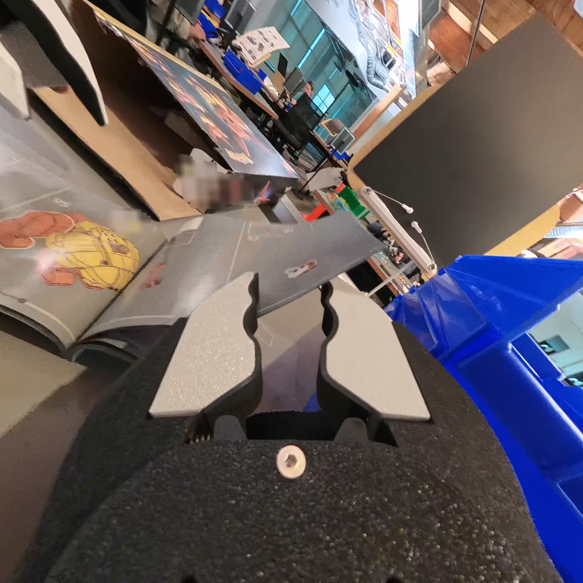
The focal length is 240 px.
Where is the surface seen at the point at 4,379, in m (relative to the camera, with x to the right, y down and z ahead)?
(-0.145, 0.044, 0.123)

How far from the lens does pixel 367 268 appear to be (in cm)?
185.0

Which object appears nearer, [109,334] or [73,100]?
[109,334]

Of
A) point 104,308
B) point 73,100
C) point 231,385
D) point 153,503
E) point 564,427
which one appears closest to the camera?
point 153,503

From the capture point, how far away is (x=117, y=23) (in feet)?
1.01

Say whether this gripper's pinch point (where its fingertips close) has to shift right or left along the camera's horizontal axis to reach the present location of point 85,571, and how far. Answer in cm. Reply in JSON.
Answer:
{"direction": "left", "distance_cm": 3.0}

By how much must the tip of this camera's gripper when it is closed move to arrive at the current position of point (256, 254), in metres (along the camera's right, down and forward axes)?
(-0.023, -0.017, 0.025)

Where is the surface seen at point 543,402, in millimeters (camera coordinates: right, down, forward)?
(118, 52, 115)

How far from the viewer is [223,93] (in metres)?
0.49

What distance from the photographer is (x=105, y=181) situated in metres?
0.25

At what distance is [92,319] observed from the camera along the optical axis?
154mm

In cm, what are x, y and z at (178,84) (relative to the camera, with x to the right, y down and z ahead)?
(-15.2, -27.7, 32.8)

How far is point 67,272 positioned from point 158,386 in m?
0.14

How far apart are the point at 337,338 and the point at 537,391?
10.9 cm

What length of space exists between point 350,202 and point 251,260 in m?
1.99

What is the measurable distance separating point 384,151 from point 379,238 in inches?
70.61

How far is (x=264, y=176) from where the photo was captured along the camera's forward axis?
373 millimetres

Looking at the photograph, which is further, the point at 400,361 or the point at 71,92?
the point at 71,92

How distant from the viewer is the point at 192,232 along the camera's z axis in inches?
7.72

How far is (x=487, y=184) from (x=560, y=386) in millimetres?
342

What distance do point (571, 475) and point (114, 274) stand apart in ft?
0.92

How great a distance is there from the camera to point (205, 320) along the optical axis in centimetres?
9.2

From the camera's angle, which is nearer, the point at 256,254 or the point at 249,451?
the point at 249,451

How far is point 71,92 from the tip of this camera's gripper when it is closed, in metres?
0.37

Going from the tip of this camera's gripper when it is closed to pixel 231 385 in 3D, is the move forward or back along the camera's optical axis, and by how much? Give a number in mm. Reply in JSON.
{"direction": "back", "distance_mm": 76}

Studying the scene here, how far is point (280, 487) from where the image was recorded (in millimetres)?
46

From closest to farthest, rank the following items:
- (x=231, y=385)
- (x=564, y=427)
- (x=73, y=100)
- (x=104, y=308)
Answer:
(x=231, y=385)
(x=564, y=427)
(x=104, y=308)
(x=73, y=100)
